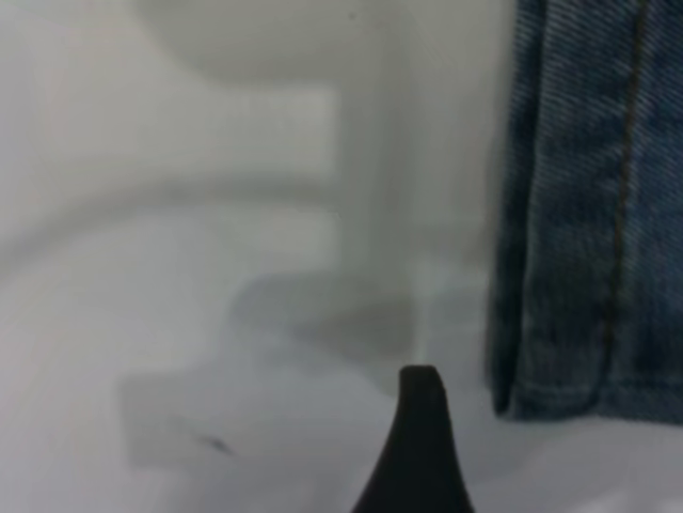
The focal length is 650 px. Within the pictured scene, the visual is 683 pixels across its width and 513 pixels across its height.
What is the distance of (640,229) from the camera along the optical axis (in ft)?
0.401

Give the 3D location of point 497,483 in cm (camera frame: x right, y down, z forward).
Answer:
(3.2, 4.7, 14.1)

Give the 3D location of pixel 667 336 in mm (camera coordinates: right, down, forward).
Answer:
(61, 14, 127)

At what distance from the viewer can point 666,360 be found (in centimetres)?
12.9

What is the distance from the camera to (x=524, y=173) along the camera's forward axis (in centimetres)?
12.3

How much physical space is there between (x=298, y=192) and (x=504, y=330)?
49 mm

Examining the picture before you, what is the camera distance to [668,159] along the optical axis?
0.391 ft

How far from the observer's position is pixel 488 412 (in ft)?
0.447

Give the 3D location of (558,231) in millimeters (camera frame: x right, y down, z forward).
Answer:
(39, -6, 122)

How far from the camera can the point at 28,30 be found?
115mm

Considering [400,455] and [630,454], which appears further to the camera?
[630,454]

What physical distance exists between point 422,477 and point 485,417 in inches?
2.01

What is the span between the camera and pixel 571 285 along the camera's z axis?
12.5 centimetres

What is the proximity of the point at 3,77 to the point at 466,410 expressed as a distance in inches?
4.27

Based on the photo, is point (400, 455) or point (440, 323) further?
point (440, 323)

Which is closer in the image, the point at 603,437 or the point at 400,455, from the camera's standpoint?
the point at 400,455

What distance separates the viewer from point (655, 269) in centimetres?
12.4

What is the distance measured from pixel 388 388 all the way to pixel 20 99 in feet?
0.289

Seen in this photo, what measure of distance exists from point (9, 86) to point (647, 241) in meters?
0.119

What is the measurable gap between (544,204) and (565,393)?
38 millimetres

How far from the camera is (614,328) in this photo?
12.6 centimetres
